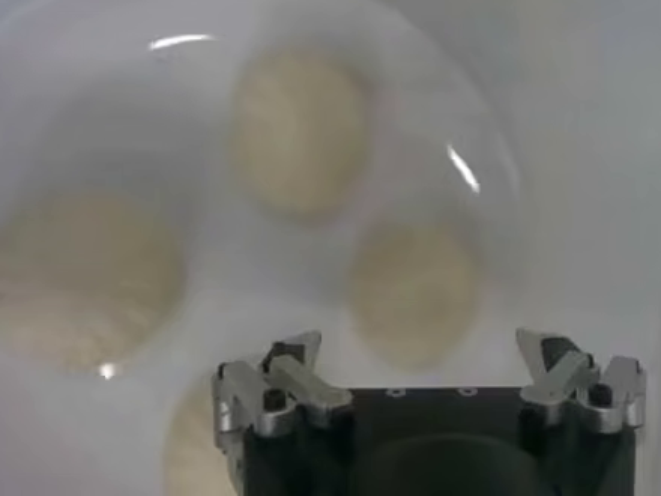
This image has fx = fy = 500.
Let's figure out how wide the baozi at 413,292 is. Around 8.1 centimetres
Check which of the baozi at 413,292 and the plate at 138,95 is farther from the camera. The baozi
